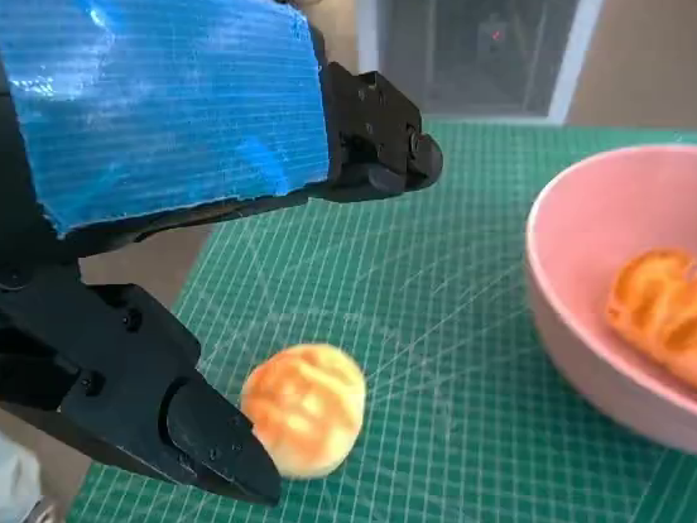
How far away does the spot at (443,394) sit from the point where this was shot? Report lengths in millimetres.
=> Approximately 320 mm.
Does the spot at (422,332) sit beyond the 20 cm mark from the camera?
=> yes
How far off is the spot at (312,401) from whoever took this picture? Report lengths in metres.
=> Looks like 0.272 m.
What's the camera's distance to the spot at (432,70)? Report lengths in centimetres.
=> Estimated at 161.3 cm.
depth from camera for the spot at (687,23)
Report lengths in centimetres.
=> Estimated at 193.1 cm.
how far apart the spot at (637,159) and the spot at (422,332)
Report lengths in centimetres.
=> My estimate is 17.4 cm.
